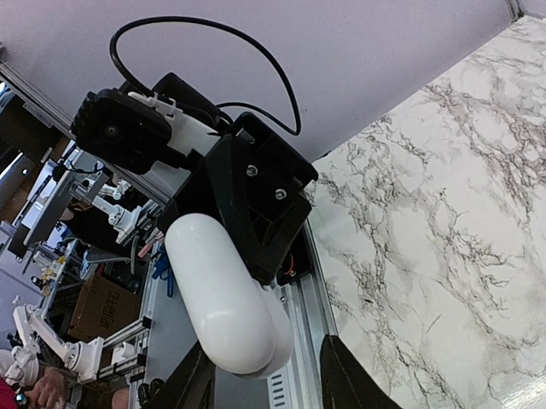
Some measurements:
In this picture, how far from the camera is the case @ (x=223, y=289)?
The camera sees the case @ (x=223, y=289) at a depth of 83 mm.
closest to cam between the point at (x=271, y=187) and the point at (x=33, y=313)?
Measured from the camera, the closer of the point at (x=271, y=187) and the point at (x=33, y=313) is the point at (x=271, y=187).
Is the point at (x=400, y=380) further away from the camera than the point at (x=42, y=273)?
Nope
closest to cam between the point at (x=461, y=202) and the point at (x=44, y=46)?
Of the point at (x=461, y=202) and the point at (x=44, y=46), the lower depth value goes to the point at (x=461, y=202).
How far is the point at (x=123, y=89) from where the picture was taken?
From where the picture was taken, the point at (x=123, y=89) is about 144 mm away.
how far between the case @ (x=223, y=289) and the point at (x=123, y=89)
The 3D distance between the case @ (x=223, y=289) and the point at (x=123, y=89) comes to 127 mm.
